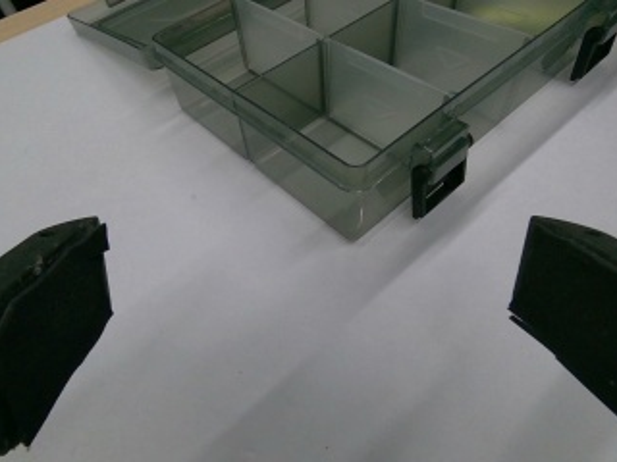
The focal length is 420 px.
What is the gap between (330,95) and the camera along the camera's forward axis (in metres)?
0.194

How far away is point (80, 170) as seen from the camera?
198 millimetres

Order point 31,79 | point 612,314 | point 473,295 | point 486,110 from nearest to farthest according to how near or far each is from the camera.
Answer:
1. point 612,314
2. point 473,295
3. point 486,110
4. point 31,79

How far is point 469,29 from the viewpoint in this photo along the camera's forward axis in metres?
0.179

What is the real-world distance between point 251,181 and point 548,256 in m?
0.133

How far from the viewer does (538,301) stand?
76mm

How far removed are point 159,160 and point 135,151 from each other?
0.62 inches

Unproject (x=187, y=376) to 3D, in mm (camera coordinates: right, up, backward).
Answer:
(-40, -48, -135)

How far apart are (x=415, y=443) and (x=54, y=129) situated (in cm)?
22.7

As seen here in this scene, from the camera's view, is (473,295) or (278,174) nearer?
(473,295)

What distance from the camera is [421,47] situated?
202 mm

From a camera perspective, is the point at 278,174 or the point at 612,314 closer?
the point at 612,314

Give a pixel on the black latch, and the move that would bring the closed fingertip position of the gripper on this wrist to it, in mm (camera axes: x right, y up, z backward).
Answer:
(436, 178), offset (42, 20, -37)

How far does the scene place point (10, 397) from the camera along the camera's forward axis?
0.058m

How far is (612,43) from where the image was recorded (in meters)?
0.209

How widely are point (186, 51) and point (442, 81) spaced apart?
0.126 metres

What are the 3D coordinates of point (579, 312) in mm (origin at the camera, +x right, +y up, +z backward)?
(43, -13, -69)

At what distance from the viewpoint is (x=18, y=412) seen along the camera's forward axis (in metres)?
0.060
